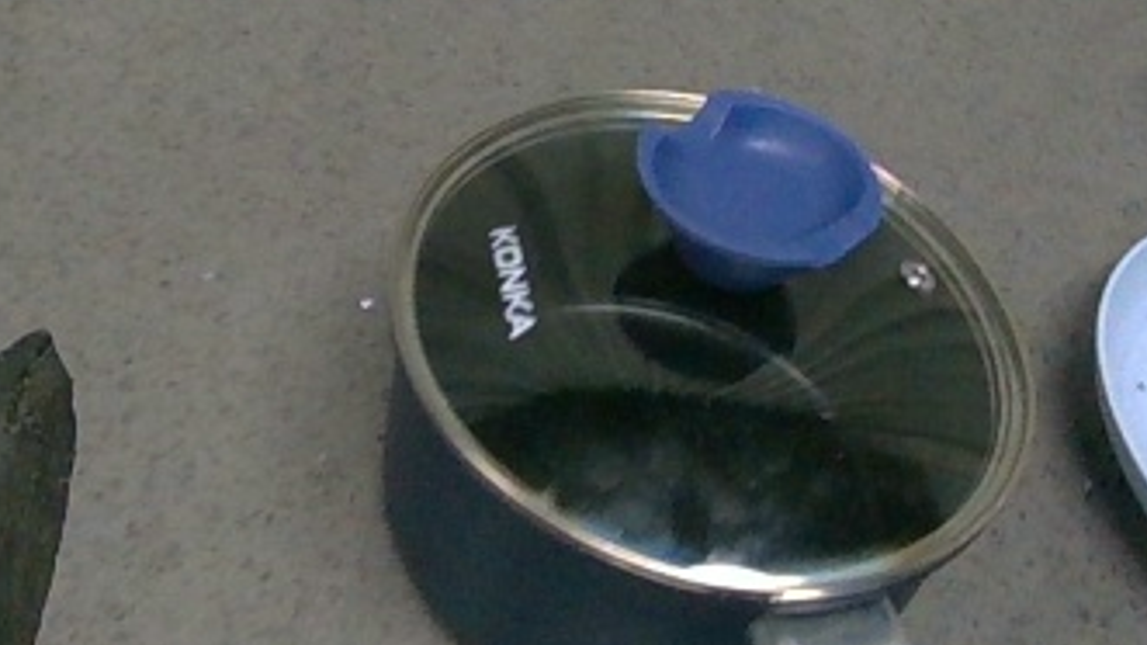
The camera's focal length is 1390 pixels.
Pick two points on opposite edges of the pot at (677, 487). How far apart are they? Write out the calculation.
Actual size ≈ 15.1 cm
Edges: (421, 594), (1001, 493)
Size in the image = sqrt((1001 - 421)^2 + (594 - 493)^2) = 589 px
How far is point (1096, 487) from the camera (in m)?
0.455
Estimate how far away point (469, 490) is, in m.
0.323
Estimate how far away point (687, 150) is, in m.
0.346
